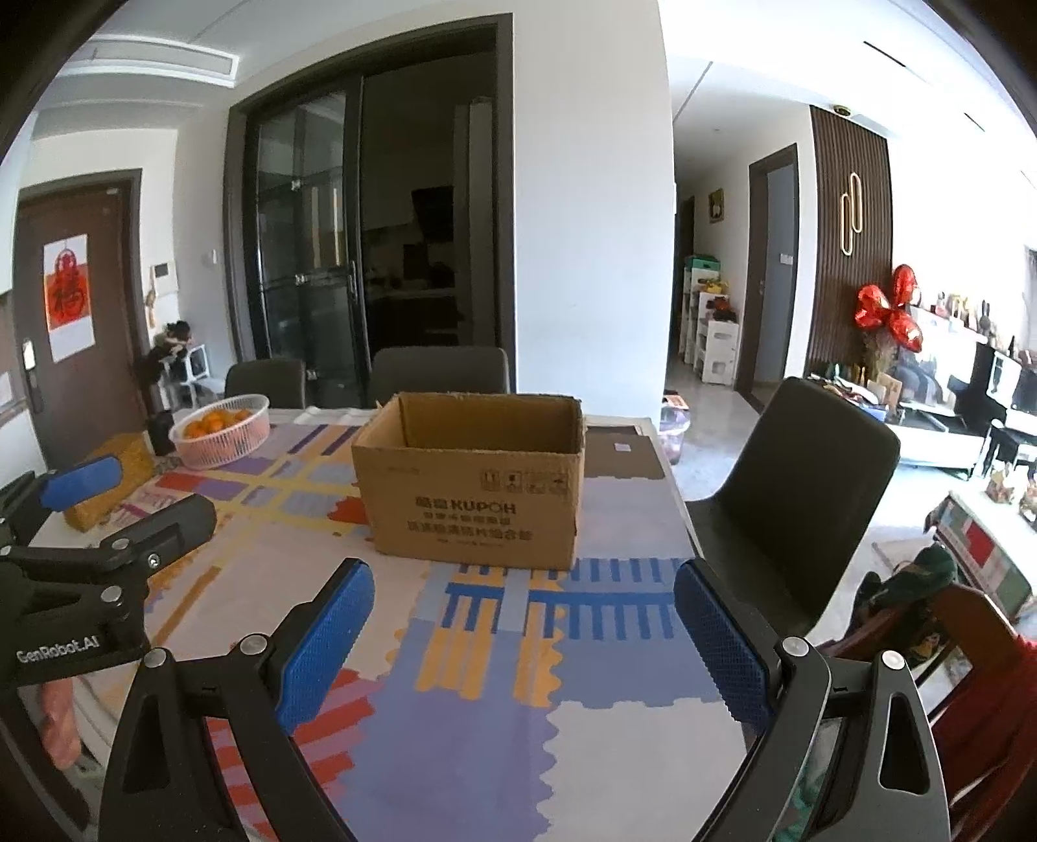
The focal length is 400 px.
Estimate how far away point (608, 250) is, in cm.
133.7
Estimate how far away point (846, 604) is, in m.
1.069
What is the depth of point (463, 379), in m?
0.954
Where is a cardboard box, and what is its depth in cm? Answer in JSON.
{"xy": [459, 478], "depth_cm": 37.8}
